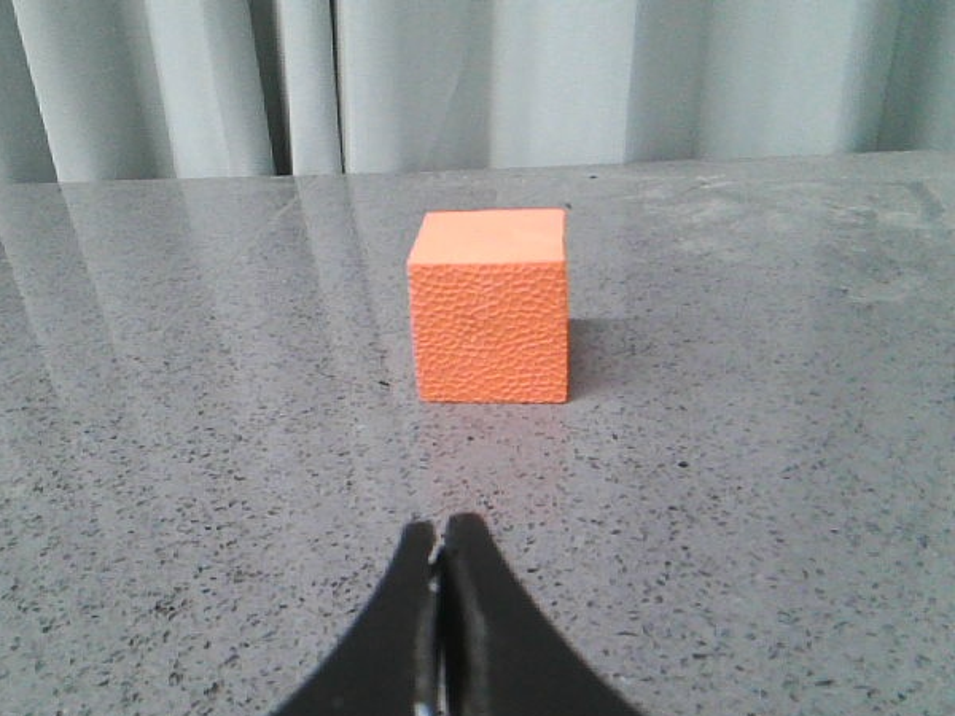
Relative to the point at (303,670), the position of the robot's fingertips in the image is higher.
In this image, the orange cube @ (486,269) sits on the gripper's right.
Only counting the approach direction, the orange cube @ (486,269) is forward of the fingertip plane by 7.1 inches.
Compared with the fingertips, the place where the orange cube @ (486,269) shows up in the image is higher.
